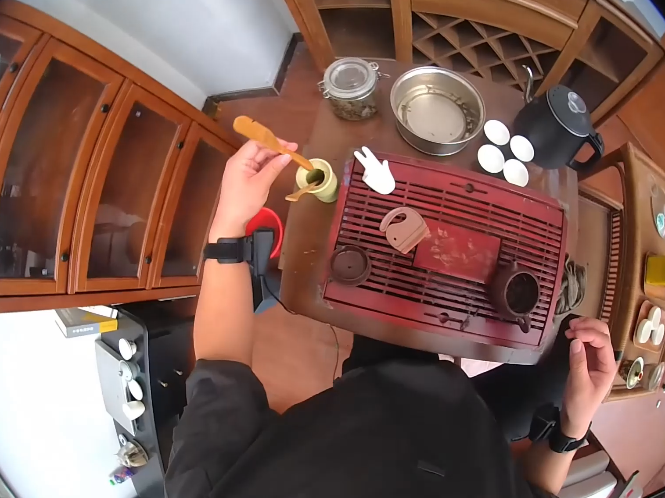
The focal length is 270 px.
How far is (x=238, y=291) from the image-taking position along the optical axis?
36.4cm

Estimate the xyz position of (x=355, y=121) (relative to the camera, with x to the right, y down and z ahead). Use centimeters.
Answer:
(4.9, -26.4, 51.4)

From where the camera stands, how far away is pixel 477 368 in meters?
0.953

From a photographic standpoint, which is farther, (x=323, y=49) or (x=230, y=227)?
(x=323, y=49)

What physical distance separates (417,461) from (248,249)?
0.346m

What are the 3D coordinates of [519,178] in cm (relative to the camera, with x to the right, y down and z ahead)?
(33.5, -12.9, 38.7)

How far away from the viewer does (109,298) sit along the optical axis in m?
0.770

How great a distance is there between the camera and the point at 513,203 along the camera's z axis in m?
0.382

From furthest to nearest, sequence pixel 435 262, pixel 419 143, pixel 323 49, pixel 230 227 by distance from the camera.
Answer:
pixel 323 49 > pixel 419 143 > pixel 435 262 > pixel 230 227

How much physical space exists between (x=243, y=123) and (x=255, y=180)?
86mm

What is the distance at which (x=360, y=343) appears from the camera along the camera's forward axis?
0.620 metres

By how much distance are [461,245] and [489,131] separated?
23.0 centimetres

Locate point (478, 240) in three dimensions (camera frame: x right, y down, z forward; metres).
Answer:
(0.237, -0.015, 0.393)

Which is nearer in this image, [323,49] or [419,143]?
[419,143]

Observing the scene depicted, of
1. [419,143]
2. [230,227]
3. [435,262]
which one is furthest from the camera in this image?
[419,143]

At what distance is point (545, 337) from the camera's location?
353 mm

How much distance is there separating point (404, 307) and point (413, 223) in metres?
0.135

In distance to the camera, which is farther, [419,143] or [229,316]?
[419,143]

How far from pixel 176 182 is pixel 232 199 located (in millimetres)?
780

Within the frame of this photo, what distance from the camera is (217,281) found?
34.7 cm

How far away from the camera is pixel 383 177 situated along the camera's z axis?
0.417 m

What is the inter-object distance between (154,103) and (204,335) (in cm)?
86.6

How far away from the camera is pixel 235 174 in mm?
332
